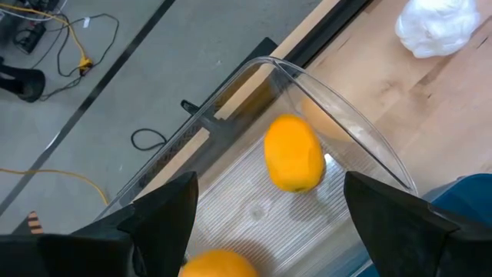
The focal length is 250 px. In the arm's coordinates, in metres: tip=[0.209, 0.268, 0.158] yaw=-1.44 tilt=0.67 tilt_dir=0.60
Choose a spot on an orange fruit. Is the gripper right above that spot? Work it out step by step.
Orange fruit: at (294, 160)
Where the gripper would land: (312, 194)
Error right in the picture ≈ -0.007 m
Error up in the picture ≈ 0.028 m
Picture right, in the arm's axes = (cos(yaw), sin(yaw)) = (cos(-1.44), sin(-1.44)) = (0.130, -0.991)
Picture up, in the arm's axes = (-sin(yaw), cos(yaw)) = (0.991, 0.130)
Move = error right × picture right + error up × picture up = -0.007 × (0.130, -0.991) + 0.028 × (0.991, 0.130) = (0.027, 0.011) m
Target = tip + move = (0.209, 0.268) + (0.027, 0.011) = (0.236, 0.279) m
Distance to move = √(0.027² + 0.011²) = 0.029 m
Lined up (within 0.02 m)? 0.029 ≥ 0.02, so no
